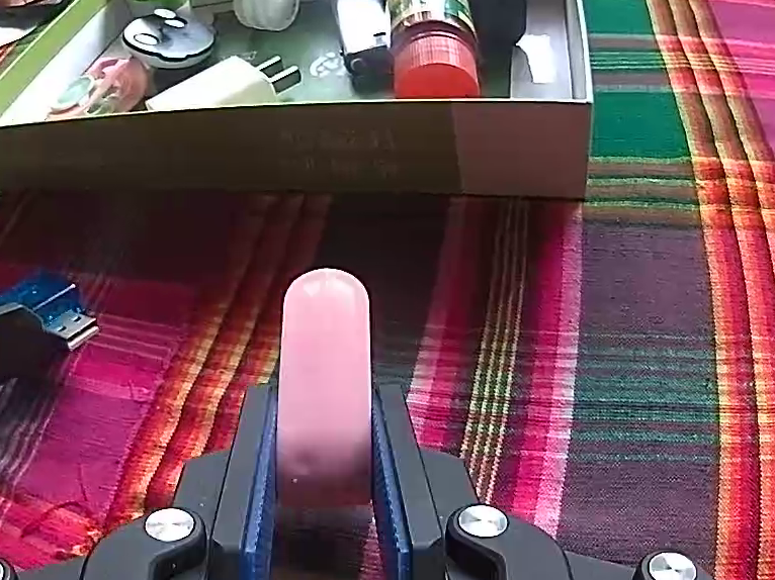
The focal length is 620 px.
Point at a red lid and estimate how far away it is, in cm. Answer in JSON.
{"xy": [434, 64], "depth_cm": 18.4}
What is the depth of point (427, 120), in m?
0.164
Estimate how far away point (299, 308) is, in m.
0.125
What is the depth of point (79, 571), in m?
0.072
